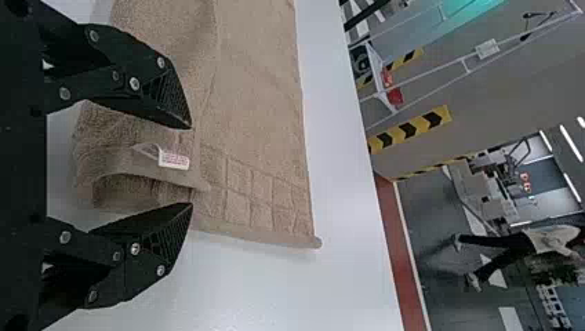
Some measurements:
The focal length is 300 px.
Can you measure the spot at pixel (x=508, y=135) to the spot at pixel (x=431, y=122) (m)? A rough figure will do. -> About 0.76 metres, straight-line.
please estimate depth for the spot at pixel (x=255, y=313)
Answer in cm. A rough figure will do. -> Roughly 24 centimetres.
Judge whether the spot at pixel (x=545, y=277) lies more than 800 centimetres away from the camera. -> yes
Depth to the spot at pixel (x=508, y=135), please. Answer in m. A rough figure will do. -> About 2.39 metres.
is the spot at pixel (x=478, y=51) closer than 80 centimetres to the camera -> no
